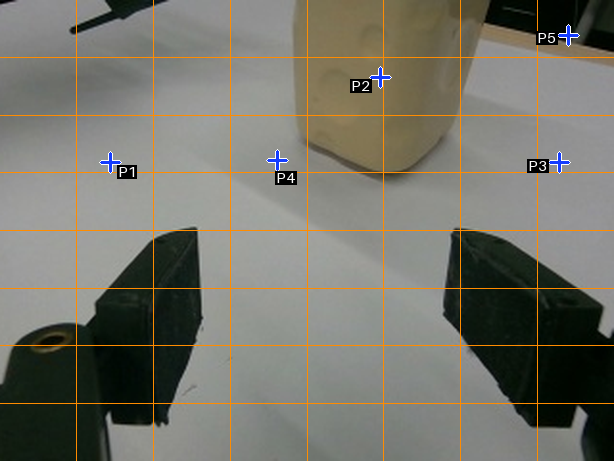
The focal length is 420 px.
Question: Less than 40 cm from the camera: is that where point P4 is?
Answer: Yes

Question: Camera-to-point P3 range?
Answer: 25.4 cm

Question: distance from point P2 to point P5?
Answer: 198.6 cm

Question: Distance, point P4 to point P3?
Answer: 16.9 cm

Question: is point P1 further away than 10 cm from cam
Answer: Yes

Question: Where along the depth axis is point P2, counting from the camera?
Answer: 19.7 cm

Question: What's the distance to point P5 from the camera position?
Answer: 173.6 cm

